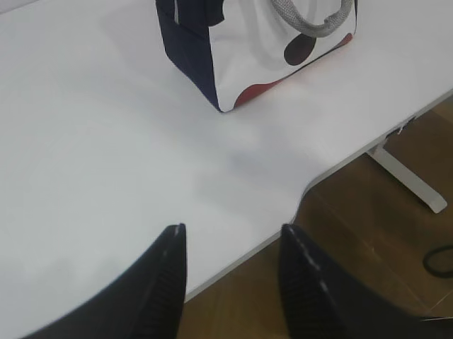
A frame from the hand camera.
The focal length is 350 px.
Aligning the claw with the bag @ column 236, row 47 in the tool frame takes 0 in right and 2 in up.
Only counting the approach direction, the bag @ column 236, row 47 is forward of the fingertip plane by 11 in.
